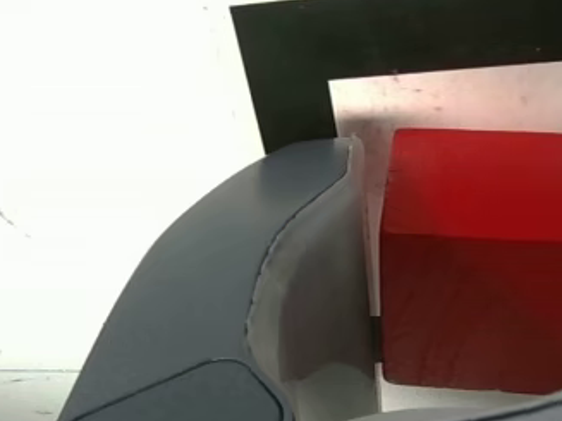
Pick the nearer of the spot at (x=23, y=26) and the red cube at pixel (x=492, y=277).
The red cube at pixel (x=492, y=277)
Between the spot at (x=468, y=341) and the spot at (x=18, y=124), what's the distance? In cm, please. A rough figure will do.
12 centimeters
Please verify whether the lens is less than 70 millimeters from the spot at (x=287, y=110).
Nope
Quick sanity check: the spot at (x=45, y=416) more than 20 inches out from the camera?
Nope
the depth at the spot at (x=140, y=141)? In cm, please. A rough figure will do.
17 centimeters
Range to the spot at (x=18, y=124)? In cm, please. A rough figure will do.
17 centimeters
